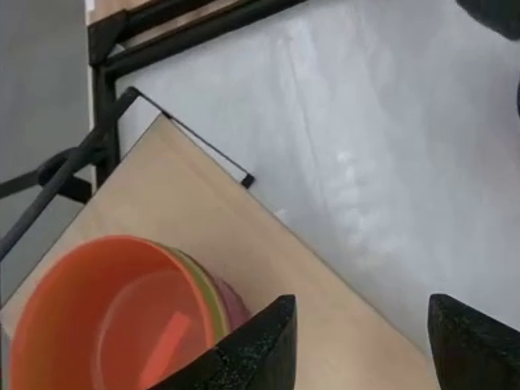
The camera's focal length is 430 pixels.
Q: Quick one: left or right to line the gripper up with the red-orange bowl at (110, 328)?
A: left
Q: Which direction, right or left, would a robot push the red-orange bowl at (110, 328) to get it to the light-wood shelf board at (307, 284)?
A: right
